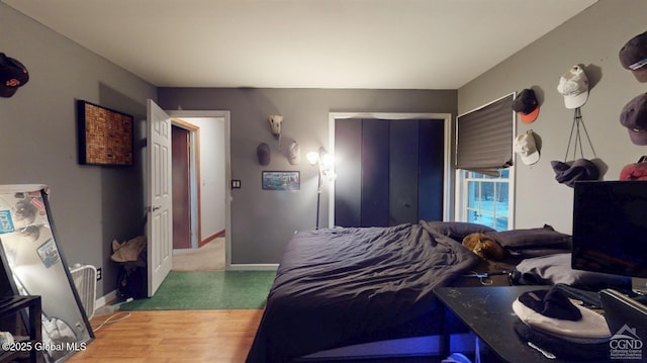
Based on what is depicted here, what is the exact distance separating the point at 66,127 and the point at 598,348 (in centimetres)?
340

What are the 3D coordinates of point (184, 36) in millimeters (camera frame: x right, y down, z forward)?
(-1149, -1195, 2293)

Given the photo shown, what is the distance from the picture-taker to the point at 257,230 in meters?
3.75

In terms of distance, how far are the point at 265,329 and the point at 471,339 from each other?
1082 mm

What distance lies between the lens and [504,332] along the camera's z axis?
946 mm

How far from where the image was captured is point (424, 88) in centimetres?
370

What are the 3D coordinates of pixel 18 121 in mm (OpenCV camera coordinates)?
(-2108, -413, 1919)

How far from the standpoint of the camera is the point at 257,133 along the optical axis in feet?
12.2

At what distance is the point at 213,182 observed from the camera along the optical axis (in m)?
5.46

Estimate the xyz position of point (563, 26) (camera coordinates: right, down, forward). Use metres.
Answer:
(1.80, -1.16, 2.08)

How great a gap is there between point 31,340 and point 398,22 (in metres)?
3.04

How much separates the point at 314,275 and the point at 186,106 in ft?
10.2

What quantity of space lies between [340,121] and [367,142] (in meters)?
0.46

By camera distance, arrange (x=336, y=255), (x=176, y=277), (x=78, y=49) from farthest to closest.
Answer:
(x=176, y=277) → (x=78, y=49) → (x=336, y=255)

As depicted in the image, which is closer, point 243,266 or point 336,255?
point 336,255

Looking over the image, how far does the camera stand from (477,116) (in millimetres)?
3266

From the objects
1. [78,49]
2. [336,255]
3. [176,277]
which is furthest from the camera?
[176,277]

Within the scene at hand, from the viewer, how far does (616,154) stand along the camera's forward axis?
1.71 m

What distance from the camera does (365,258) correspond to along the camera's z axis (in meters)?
1.92

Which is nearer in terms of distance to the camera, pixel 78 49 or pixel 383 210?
pixel 78 49

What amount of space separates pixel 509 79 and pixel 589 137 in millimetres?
1085

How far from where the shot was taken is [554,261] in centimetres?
151

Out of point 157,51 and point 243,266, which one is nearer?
point 157,51
